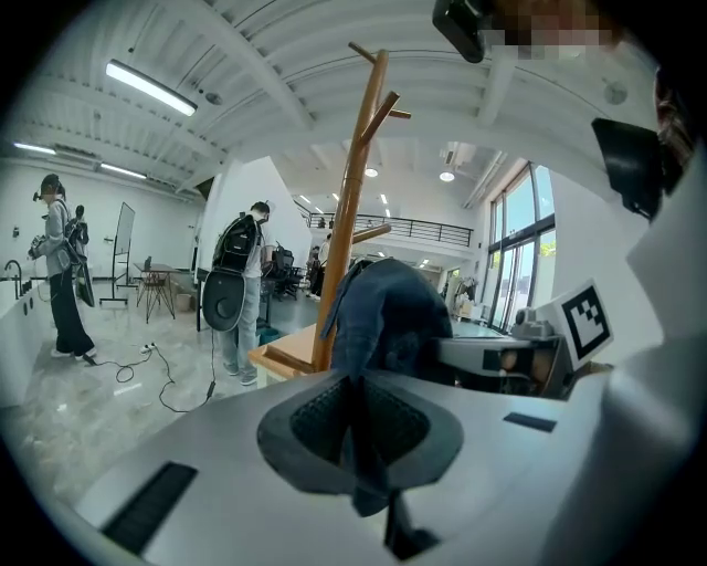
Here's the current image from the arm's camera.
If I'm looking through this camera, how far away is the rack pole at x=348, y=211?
About 0.23 m from the camera.
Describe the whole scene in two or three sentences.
A gripper is in front of a wooden stand with pegs and some dark blue fabric, inside a bright white room with a high ceiling. On the left, people wearing backpacks stand on a shiny floor with cables lying across it. Tall windows on the right let in daylight, and a railing runs along an upper level at the back.
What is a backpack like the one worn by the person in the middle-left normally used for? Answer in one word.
Carrying
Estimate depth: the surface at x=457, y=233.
5.57 m, roughly.
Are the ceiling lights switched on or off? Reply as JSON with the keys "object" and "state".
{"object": "ceiling lights", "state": "on"}
